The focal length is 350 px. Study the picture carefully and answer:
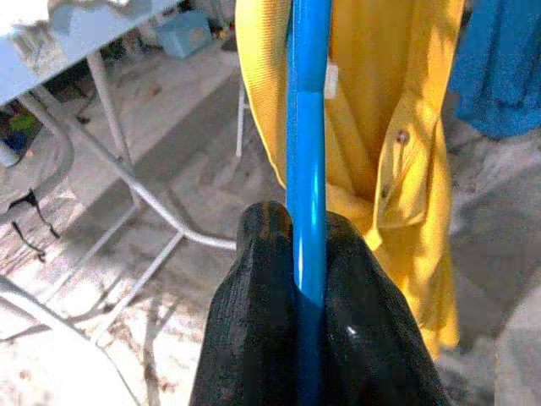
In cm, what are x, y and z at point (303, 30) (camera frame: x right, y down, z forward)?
(0.7, -4.0, 7.9)

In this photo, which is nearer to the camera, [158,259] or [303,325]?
[303,325]

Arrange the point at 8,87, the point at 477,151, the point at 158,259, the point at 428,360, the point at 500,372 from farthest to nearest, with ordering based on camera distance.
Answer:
the point at 477,151 → the point at 158,259 → the point at 500,372 → the point at 8,87 → the point at 428,360

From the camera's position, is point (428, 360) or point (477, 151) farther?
point (477, 151)

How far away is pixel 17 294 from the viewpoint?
23.50 inches

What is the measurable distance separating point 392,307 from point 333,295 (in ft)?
0.04

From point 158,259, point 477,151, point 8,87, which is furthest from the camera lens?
point 477,151

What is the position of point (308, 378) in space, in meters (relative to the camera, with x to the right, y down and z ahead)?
(0.006, 0.032, 0.062)

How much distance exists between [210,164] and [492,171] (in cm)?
88.8

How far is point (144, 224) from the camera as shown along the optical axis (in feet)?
3.48

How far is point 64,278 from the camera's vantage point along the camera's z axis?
81.4 cm

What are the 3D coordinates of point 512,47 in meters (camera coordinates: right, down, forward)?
(0.577, -0.372, 0.818)

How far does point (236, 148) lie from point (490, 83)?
0.80 meters

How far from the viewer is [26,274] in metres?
1.03

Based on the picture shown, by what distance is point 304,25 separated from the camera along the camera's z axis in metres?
0.08

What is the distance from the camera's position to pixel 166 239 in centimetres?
99.9

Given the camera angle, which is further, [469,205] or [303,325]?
[469,205]

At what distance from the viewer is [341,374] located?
2.24 inches

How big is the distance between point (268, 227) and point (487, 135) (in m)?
1.23

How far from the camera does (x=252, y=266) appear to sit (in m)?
0.07

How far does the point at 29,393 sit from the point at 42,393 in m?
0.04

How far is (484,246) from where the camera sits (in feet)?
2.79

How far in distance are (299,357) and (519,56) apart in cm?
102.7
